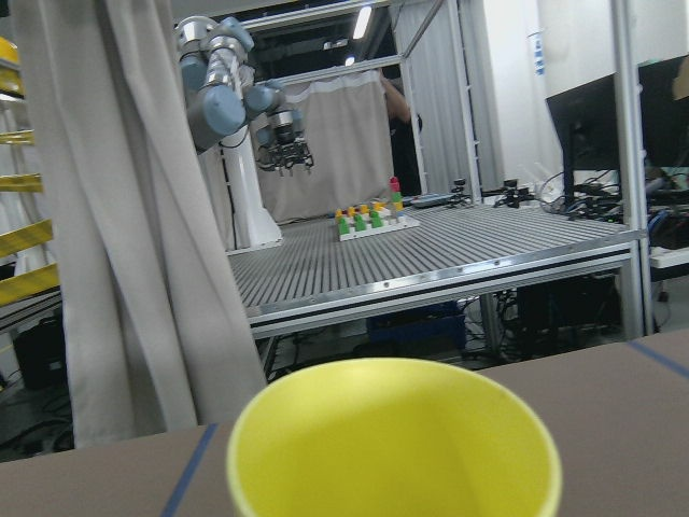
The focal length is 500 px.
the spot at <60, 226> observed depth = 929 mm
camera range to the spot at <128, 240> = 921 mm
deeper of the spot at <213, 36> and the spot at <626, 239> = the spot at <213, 36>
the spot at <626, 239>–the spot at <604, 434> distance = 776 mm
